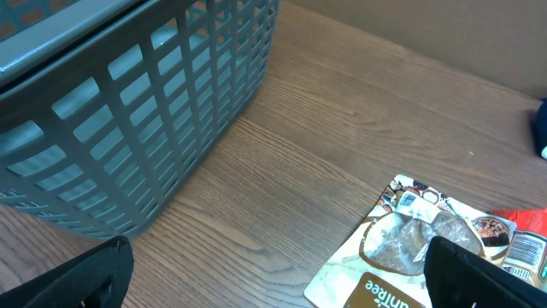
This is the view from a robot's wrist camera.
> Measured from the camera, is the point at (x=64, y=179) farther than the point at (x=287, y=49)?
no
> What's the depth of the point at (x=485, y=139) in this frame?
The point at (x=485, y=139) sits about 478 millimetres away.
> What depth does the camera see the point at (x=472, y=156) at?
Around 454 millimetres.
> Roughly how far is the point at (x=287, y=49) from the point at (x=108, y=154) in the actual scene?
roughly 453 millimetres
> Looking at this photo, what's the depth of the point at (x=225, y=121)?
I'd say 388 millimetres.
> distance from camera to the point at (x=108, y=154)?
208 millimetres from the camera.
> Estimate the distance between the camera and the point at (x=260, y=78).
435 millimetres, roughly.
